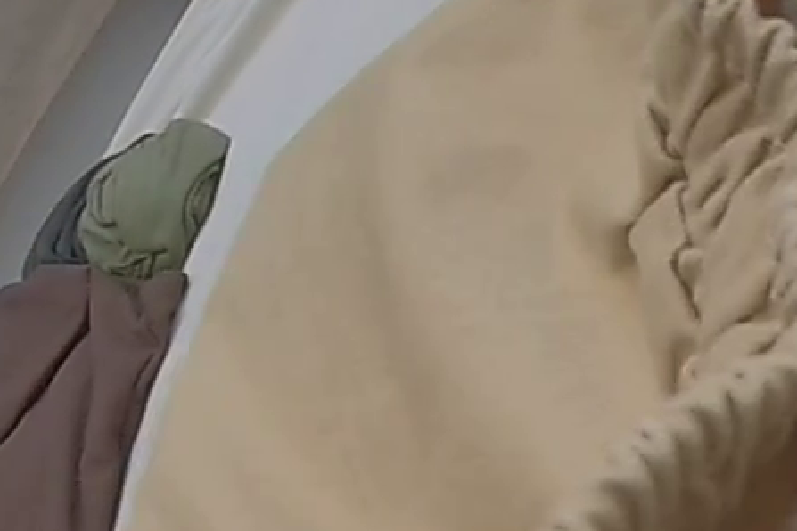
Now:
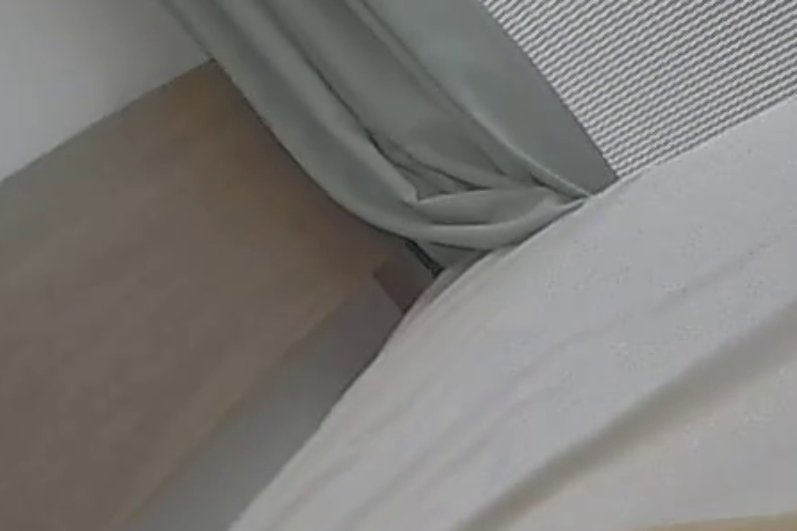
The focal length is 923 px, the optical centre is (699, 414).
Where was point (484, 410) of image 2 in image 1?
out of view
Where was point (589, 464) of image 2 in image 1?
out of view
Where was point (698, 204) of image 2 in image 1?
out of view
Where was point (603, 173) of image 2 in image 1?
out of view
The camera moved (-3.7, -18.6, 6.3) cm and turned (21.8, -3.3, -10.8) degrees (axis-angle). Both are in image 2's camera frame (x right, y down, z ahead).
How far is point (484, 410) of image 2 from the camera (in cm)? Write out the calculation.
Same point in image 1: out of view, so can't triangulate
Depth by eye ≈ 75.8 cm
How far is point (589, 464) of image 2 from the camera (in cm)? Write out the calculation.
Same point in image 1: out of view, so can't triangulate
Depth by eye ≈ 55.5 cm
